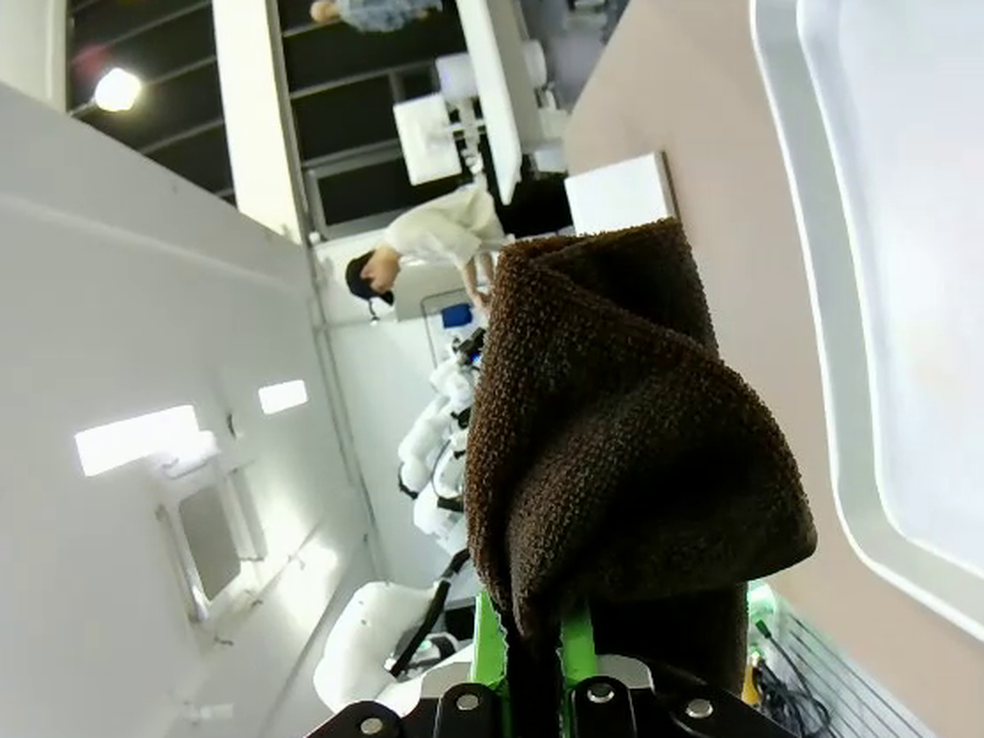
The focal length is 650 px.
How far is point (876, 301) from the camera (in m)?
0.318
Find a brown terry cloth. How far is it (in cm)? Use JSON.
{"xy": [625, 439], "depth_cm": 12.3}
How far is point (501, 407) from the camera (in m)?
0.130
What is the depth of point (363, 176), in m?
5.478
